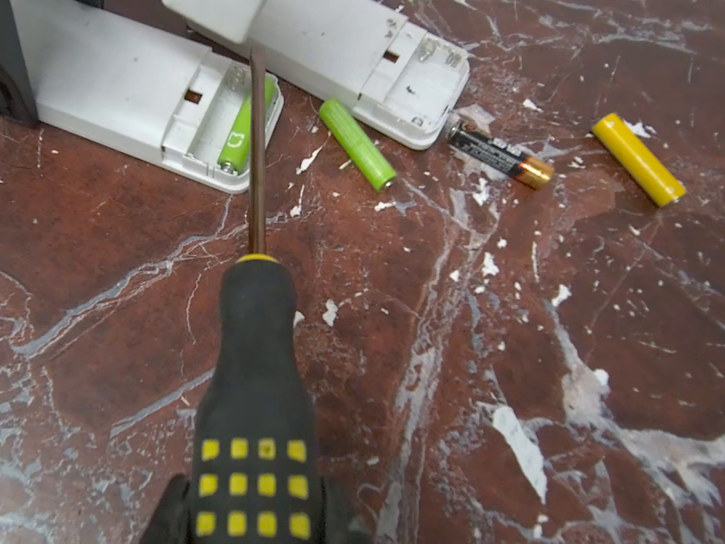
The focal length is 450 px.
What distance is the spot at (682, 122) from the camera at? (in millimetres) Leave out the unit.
257
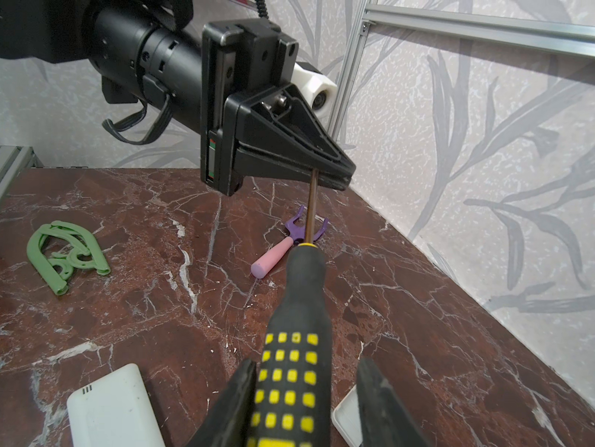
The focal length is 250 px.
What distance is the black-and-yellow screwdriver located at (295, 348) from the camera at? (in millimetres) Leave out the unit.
76
